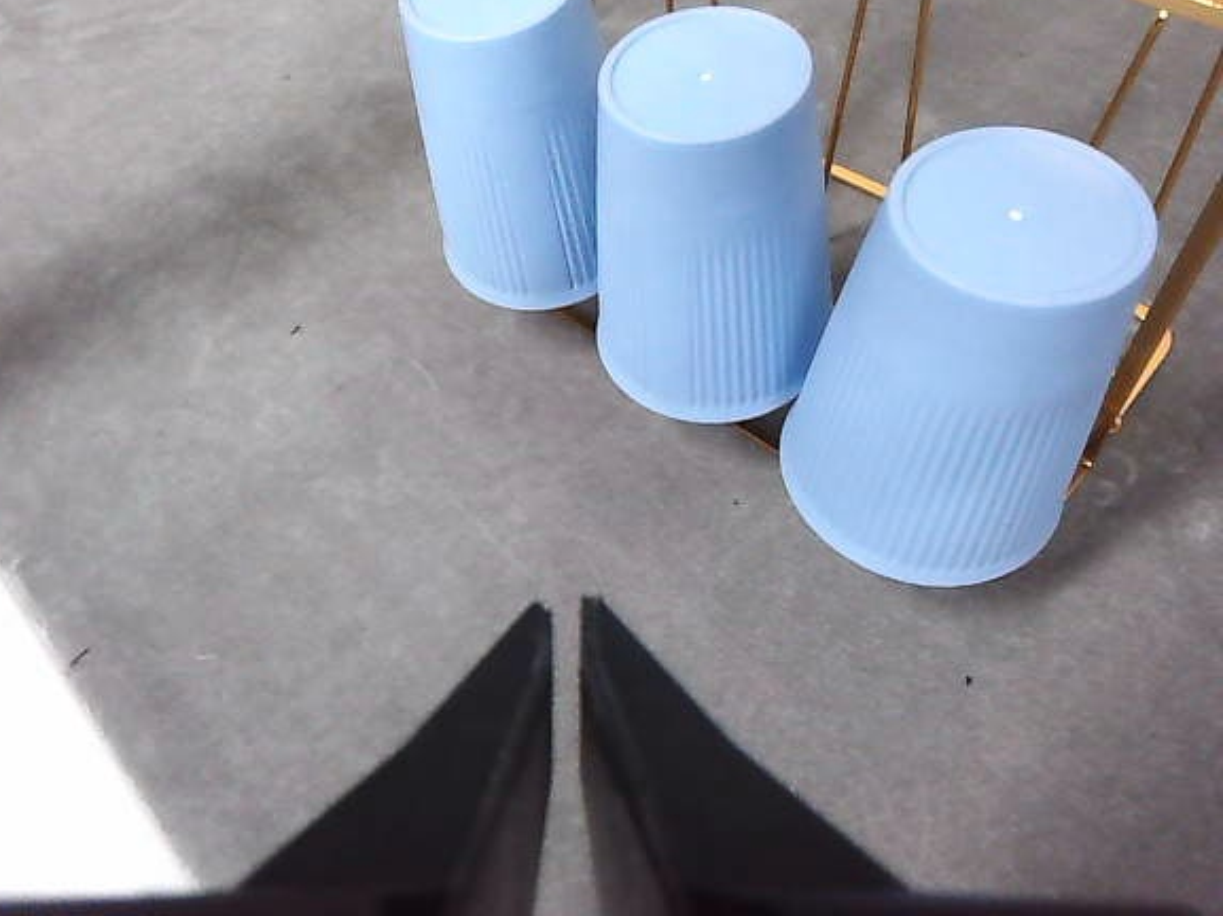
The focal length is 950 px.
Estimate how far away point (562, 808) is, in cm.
30.1
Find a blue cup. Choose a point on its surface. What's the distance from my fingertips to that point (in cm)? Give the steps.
Where the fingertips would meet: pixel (569, 633), depth ≈ 12.3 cm
Blue cup: pixel (937, 427), depth ≈ 20.9 cm
Ahead = object depth − fingertip depth = 20.9 − 12.3 = 8.6 cm
Right of the fingertips ≈ 8.1 cm
Down from the fingertips ≈ -2.5 cm
Straight-line distance = √(ahead² + right² + down²) = √(8.6² + 8.1² + (-2.5)²) = 12.1 cm
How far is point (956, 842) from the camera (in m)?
0.276
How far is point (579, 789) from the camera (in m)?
0.303
